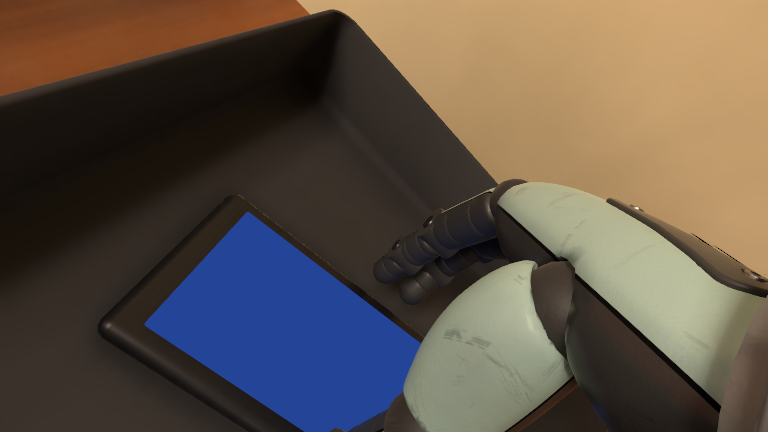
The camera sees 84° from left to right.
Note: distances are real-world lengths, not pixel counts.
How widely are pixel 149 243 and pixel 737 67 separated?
0.558m

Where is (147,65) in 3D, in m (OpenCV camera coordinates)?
(-0.067, -0.043, 0.123)

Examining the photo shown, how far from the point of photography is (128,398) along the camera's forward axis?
120 mm

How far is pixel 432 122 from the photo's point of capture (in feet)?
0.760

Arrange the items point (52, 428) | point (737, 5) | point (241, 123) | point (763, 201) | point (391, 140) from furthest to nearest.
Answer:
point (763, 201), point (737, 5), point (391, 140), point (241, 123), point (52, 428)

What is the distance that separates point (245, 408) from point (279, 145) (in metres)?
0.123

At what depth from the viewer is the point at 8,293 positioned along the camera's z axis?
0.376 feet

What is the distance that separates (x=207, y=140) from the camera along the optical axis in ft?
0.599

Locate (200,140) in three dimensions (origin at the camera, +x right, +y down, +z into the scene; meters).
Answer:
(-0.077, -0.032, 0.180)

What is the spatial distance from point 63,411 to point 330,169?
5.81 inches

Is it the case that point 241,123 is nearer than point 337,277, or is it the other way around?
point 337,277

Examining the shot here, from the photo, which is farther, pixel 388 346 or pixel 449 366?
pixel 388 346

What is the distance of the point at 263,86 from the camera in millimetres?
217

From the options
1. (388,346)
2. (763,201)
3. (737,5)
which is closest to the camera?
(388,346)

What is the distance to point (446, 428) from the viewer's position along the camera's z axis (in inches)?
3.09

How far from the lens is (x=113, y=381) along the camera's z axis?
120 millimetres

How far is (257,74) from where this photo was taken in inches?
7.81

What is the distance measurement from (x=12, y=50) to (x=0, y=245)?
0.077m

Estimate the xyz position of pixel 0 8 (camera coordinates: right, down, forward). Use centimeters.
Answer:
(-13.9, -7.5, 15.5)

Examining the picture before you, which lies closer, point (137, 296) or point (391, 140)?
point (137, 296)

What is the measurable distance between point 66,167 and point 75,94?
0.037 metres

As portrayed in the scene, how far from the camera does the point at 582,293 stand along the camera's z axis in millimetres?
68

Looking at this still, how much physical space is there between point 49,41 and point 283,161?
98 mm
